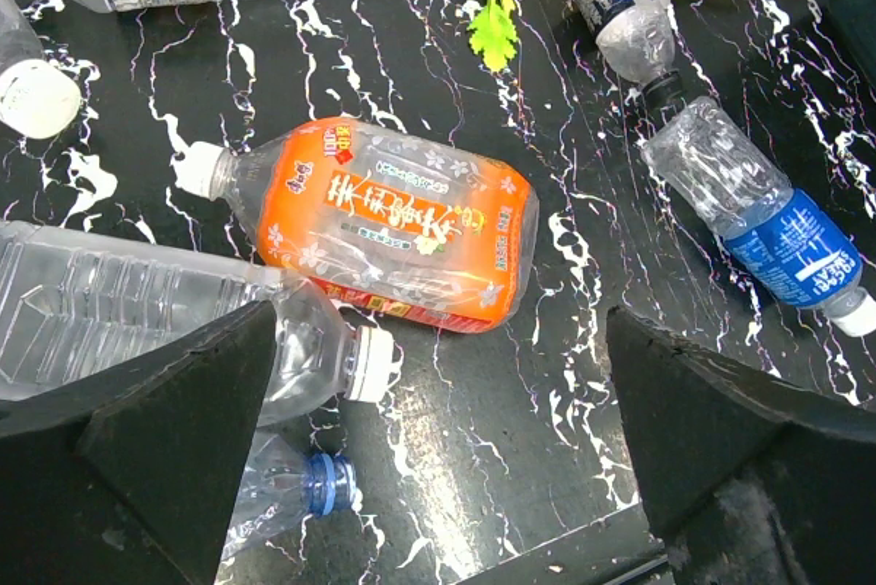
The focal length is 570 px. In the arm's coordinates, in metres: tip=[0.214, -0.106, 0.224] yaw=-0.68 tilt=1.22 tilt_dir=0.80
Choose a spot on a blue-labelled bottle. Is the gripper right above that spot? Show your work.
Blue-labelled bottle: at (771, 221)
Where the gripper would land: (365, 375)
Error right in the image ≈ 0.280 m
Error up in the image ≈ 0.117 m
Image right, in the arm's axes = (cos(yaw), sin(yaw)) = (cos(-0.68), sin(-0.68)) = (0.778, -0.629)
Image up, in the arm's axes = (-sin(yaw), cos(yaw)) = (0.629, 0.778)
Move = error right * image right + error up * image up = 0.280 * (0.778, -0.629) + 0.117 * (0.629, 0.778) = (0.291, -0.085) m
Target = tip + move = (0.214, -0.106) + (0.291, -0.085) = (0.505, -0.191) m
Distance to move = sqrt(0.291^2 + (-0.085)^2) = 0.303 m
Lined up (within 0.02 m)? 0.303 >= 0.02, so no
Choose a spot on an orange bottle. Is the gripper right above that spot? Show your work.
Orange bottle: at (400, 223)
Where the gripper would land: (365, 375)
Error right in the image ≈ 0.012 m
Error up in the image ≈ 0.079 m
Image right, in the arm's axes = (cos(yaw), sin(yaw)) = (cos(-0.68), sin(-0.68)) = (0.778, -0.629)
Image up, in the arm's axes = (-sin(yaw), cos(yaw)) = (0.629, 0.778)
Move = error right * image right + error up * image up = 0.012 * (0.778, -0.629) + 0.079 * (0.629, 0.778) = (0.059, 0.054) m
Target = tip + move = (0.214, -0.106) + (0.059, 0.054) = (0.273, -0.052) m
Distance to move = sqrt(0.059^2 + 0.054^2) = 0.080 m
Lined up (within 0.02 m)? 0.080 >= 0.02, so no
